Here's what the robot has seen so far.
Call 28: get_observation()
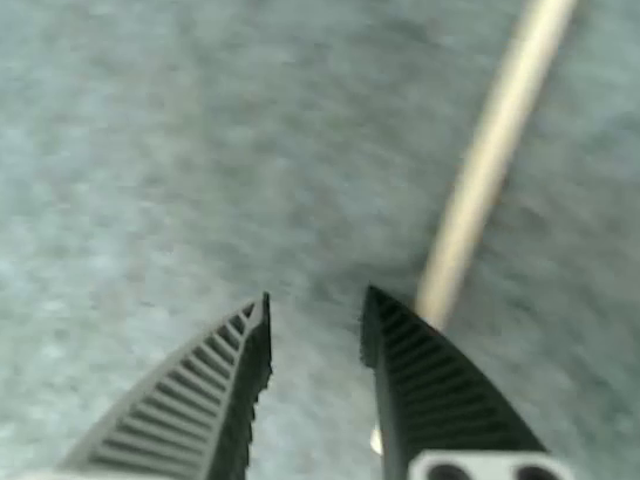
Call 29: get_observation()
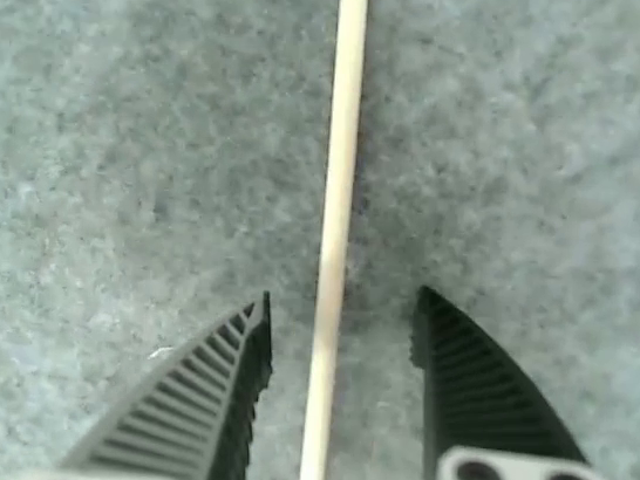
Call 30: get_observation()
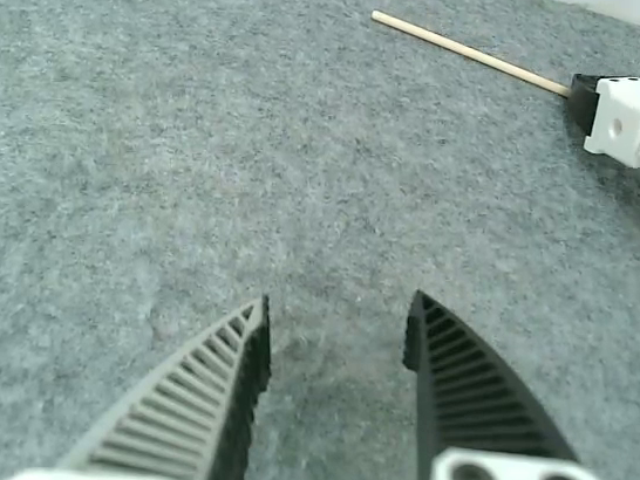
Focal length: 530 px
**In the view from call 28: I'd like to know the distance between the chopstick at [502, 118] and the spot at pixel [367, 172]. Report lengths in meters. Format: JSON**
{"value_m": 0.030}

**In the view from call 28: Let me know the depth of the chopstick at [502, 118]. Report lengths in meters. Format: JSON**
{"value_m": 0.107}

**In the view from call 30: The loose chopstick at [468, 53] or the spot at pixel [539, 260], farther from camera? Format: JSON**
{"value": "loose chopstick at [468, 53]"}

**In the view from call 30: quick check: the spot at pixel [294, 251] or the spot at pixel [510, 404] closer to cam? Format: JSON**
{"value": "spot at pixel [510, 404]"}

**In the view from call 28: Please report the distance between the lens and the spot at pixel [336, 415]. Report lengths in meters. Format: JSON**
{"value_m": 0.129}

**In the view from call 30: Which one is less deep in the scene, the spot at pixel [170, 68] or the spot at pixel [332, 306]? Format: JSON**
{"value": "spot at pixel [332, 306]"}

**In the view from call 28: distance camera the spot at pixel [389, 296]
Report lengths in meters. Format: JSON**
{"value_m": 0.117}

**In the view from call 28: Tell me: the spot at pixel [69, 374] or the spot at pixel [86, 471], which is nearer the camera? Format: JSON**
{"value": "spot at pixel [86, 471]"}

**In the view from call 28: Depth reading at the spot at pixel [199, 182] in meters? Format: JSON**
{"value_m": 0.124}

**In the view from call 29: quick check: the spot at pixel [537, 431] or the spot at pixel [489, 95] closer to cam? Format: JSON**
{"value": "spot at pixel [537, 431]"}

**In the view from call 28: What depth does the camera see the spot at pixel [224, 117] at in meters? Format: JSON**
{"value_m": 0.120}

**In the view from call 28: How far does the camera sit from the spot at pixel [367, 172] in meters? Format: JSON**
{"value_m": 0.117}

